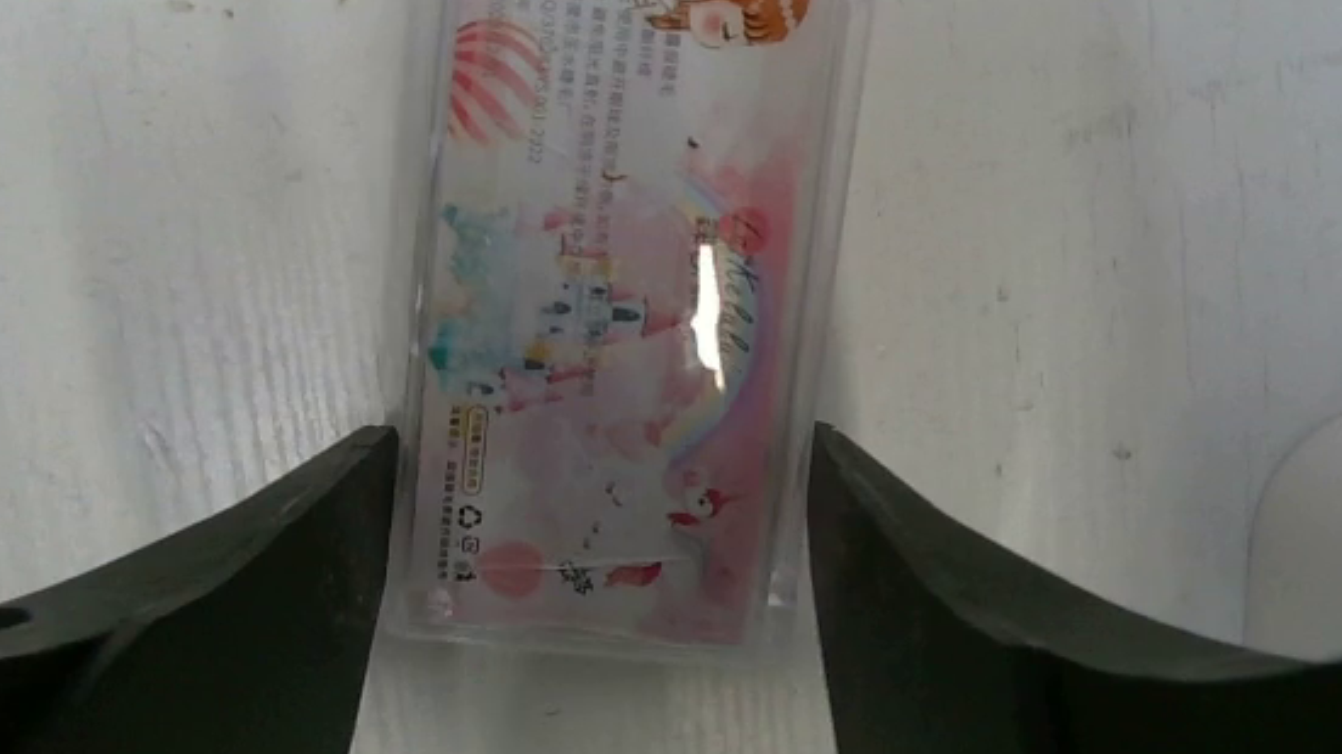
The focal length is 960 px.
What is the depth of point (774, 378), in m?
0.146
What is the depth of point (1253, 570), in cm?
16.0
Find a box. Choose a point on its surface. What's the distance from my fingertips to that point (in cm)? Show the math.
Where the fingertips would meet: pixel (602, 453), depth: about 14.9 cm
Box: pixel (655, 27), depth: about 13.9 cm
Forward = object depth - fingertip depth = 13.9 - 14.9 = -1.0 cm
Right of the fingertips: about 0.8 cm
Down from the fingertips: about -6.3 cm
Total distance = sqrt(forward^2 + right^2 + down^2) = sqrt((-1.0)^2 + 0.8^2 + (-6.3)^2) = 6.4 cm
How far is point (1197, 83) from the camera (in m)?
0.154
